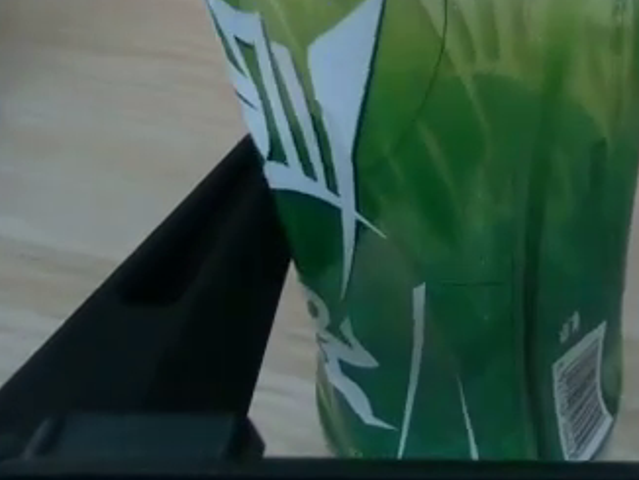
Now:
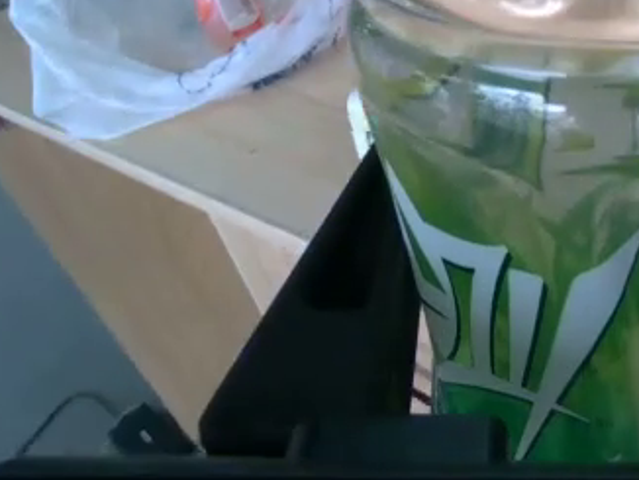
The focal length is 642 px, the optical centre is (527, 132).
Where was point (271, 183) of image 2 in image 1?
out of view
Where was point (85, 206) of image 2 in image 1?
out of view
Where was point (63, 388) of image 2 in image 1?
out of view
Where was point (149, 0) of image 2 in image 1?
out of view
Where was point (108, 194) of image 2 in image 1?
out of view
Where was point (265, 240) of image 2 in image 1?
out of view
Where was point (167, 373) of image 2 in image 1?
out of view
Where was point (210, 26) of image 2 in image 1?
out of view
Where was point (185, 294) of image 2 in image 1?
out of view
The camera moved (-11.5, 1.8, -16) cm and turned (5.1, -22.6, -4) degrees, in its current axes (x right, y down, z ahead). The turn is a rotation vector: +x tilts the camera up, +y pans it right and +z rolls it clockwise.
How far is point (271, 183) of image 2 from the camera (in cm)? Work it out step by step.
Match in image 1: out of view, so can't triangulate
Depth ~ 47.4 cm
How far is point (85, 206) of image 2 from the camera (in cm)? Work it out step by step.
Match in image 1: out of view, so can't triangulate
Depth ~ 110.8 cm
